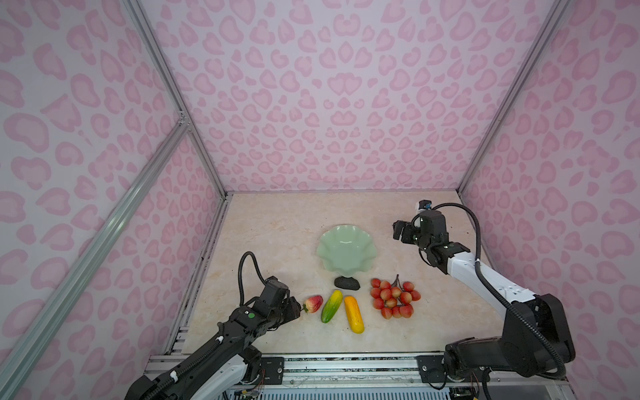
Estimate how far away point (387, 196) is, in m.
1.22
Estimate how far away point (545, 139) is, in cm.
79.5
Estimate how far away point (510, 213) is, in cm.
96.0
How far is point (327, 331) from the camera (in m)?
0.82
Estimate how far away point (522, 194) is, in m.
0.89
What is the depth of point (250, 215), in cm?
115.7
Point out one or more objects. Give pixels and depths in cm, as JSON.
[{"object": "fake red grape bunch", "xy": [395, 299], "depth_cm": 86.8}]
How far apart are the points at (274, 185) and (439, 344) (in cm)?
95.1
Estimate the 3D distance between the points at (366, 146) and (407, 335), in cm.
74.5
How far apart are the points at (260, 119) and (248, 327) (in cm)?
75.6
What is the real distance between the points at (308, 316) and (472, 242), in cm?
74.8
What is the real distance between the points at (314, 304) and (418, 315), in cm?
36.1
